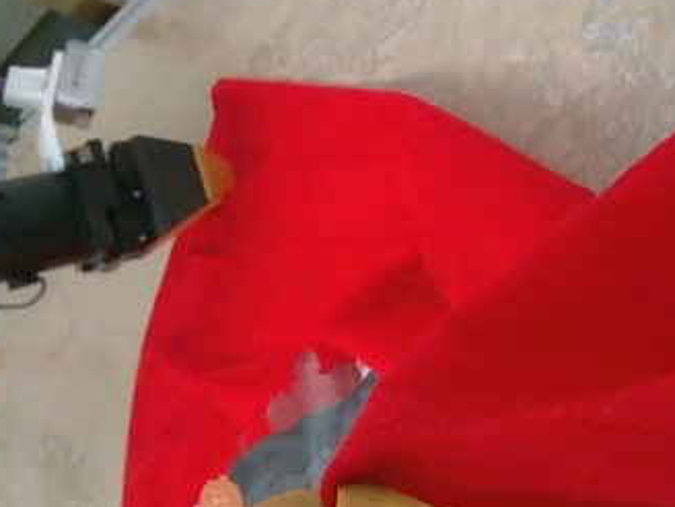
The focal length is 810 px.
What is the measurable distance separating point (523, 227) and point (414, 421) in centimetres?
21.8

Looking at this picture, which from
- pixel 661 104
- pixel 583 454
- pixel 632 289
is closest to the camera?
pixel 583 454

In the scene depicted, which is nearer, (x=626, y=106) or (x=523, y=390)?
(x=523, y=390)

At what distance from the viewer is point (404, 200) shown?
388 millimetres

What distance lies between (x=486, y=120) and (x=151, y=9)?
41.3 centimetres

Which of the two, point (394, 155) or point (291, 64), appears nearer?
point (394, 155)

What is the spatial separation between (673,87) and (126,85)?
1.658 feet

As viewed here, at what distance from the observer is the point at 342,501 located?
86 millimetres

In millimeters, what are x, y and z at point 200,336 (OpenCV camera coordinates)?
(-85, 52, 507)

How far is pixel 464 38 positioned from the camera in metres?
0.393

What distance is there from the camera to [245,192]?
495mm

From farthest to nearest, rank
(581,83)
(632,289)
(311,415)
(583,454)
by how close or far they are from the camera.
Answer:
1. (311,415)
2. (581,83)
3. (632,289)
4. (583,454)

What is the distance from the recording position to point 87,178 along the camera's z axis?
0.439 metres

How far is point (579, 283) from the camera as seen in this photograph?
14.4cm

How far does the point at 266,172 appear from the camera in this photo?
0.483m

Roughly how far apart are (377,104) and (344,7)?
9.1 centimetres

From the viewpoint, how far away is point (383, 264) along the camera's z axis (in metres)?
0.394

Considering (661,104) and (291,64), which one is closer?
(661,104)

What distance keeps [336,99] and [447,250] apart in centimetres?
13.8

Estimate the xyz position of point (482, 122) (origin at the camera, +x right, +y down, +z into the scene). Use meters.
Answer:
(0.067, -0.061, 0.374)

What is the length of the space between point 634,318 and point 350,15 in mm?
352

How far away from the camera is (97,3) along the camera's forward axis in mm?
838

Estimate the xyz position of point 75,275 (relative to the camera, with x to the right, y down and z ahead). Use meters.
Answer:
(-0.230, 0.019, 0.709)
